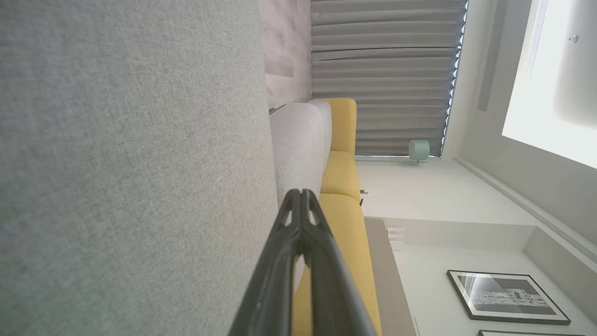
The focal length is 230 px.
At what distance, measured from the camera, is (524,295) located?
1.454 metres

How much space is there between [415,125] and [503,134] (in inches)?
42.96

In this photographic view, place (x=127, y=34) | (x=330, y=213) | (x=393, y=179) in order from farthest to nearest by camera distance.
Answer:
(x=393, y=179) > (x=330, y=213) > (x=127, y=34)

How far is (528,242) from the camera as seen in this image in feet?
6.022

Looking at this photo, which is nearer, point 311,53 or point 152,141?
point 152,141

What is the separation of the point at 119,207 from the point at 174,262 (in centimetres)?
5.5

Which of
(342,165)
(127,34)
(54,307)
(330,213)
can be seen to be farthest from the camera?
(342,165)

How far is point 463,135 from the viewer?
3.294m

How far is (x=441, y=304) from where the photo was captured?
4.844 ft

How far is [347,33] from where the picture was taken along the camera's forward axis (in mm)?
3091

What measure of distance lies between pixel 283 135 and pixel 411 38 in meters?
3.179

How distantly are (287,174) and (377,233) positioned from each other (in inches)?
55.26

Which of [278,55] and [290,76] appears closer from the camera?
[278,55]

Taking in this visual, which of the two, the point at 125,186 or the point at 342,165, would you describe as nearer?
the point at 125,186

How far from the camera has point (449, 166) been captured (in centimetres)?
313.1

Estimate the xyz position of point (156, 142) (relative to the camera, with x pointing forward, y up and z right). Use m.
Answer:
(0.129, 0.020, -0.081)

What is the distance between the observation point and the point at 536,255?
175.1cm

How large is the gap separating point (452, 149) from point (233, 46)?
398.5 centimetres

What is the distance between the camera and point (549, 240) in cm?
165.3

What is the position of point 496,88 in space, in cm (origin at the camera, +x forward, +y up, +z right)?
(266.6, 108.0, 241.1)

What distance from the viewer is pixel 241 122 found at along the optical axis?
242 mm

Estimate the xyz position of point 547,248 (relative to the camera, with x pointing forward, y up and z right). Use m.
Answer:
(1.660, -0.556, 1.943)

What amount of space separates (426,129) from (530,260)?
84.41 inches
